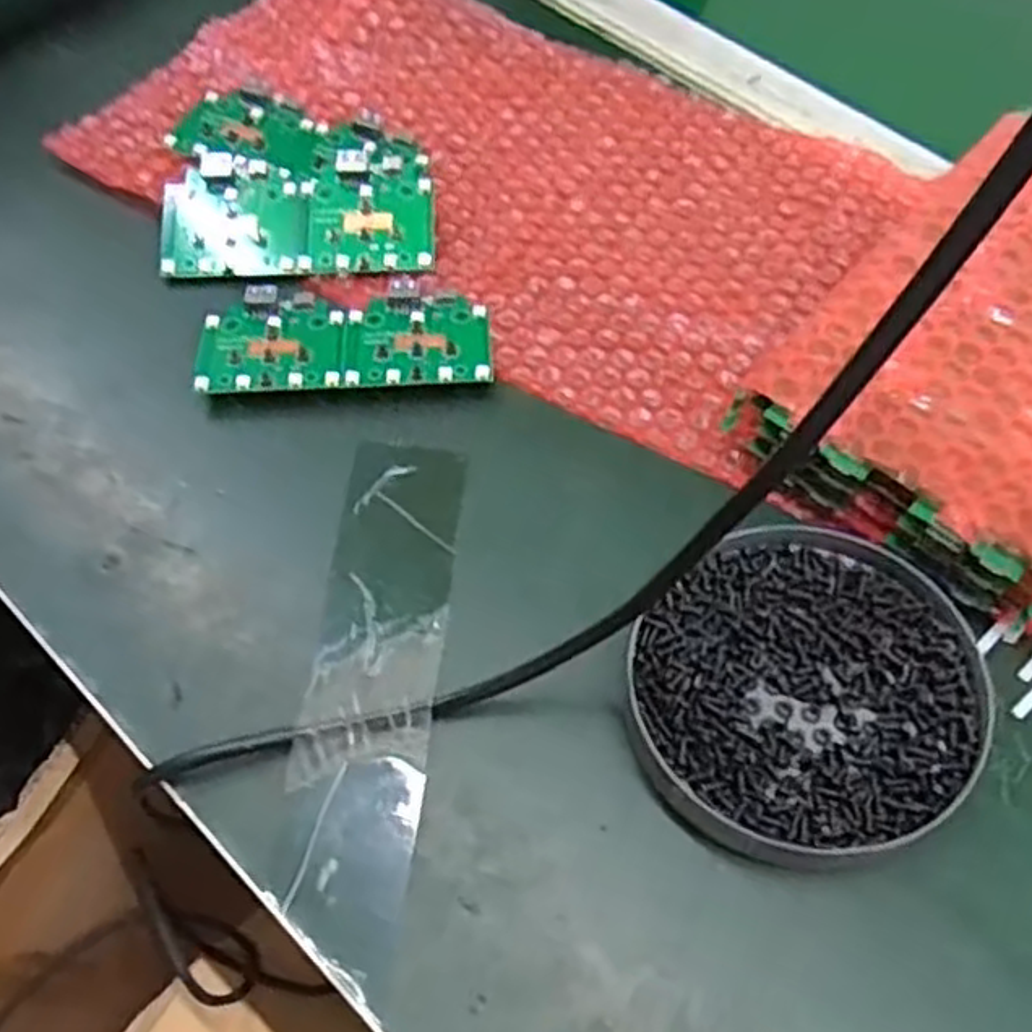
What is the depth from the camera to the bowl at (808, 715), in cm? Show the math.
Edges: (626, 694), (993, 694)
True span parallel to the image plane ≈ 12.1 cm
Apparent span = 993 − 626 = 367 px
Focal length ≈ 1000 px
Distance = focal length × true span ÷ apparent span = 1000 × 12.1 ÷ 367 = 33.0 cm
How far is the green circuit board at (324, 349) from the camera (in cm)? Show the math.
Edges: (197, 345), (491, 331)
True span parallel to the image plane ≈ 12.0 cm
Apparent span = √((491 − 197)² + (345 − 331)²) = 294 px
Distance = focal length × true span ÷ apparent span = 1000 × 12.0 ÷ 294 = 40.8 cm
